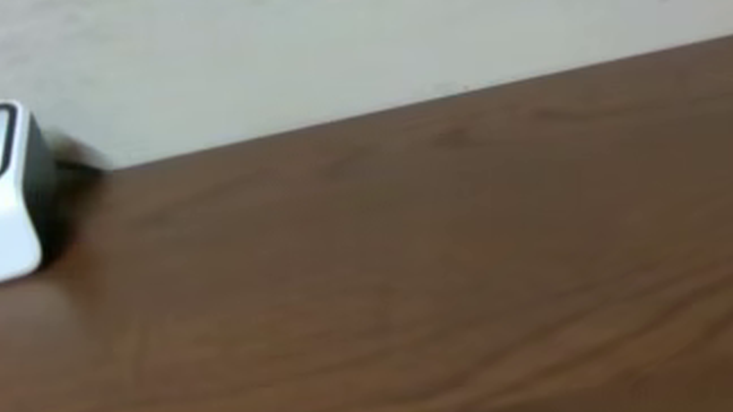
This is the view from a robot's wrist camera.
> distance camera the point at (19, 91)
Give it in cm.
Depth: 58.4 centimetres.
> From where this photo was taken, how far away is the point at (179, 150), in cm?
Roughly 62.1 centimetres from the viewpoint.
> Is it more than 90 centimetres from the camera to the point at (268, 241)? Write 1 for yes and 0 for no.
0
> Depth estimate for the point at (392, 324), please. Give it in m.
Maybe 0.380 metres.
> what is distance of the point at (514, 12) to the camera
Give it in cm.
Looks like 58.9 centimetres.
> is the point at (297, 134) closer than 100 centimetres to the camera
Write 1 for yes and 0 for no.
1
